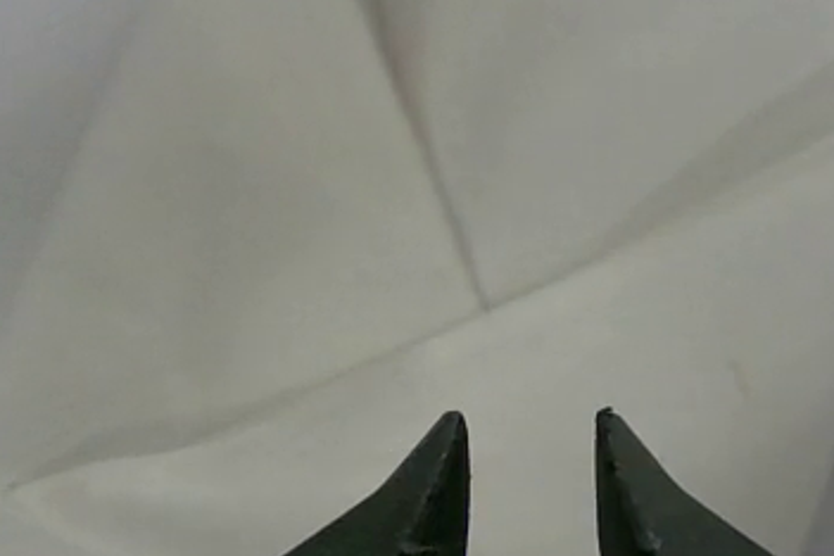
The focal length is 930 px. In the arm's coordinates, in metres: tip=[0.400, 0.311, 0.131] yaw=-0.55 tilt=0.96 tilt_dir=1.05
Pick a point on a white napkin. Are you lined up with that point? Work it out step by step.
White napkin: at (531, 89)
Where the gripper would land if it went straight down: (550, 409)
Offset right in the image ≈ -0.005 m
Offset up in the image ≈ 0.093 m
Image right, in the arm's axes = (cos(yaw), sin(yaw)) = (cos(-0.55), sin(-0.55)) = (0.853, -0.523)
Image up, in the arm's axes = (-sin(yaw), cos(yaw)) = (0.523, 0.853)
Move = offset right × image right + offset up × image up = -0.005 × (0.853, -0.523) + 0.093 × (0.523, 0.853) = (0.044, 0.082) m
Goal = tip + move = (0.400, 0.311) + (0.044, 0.082) = (0.444, 0.393) m
Distance to move = √(0.044² + 0.082²) = 0.093 m
Lined up (within 0.02 m)? 0.093 ≥ 0.02, so no
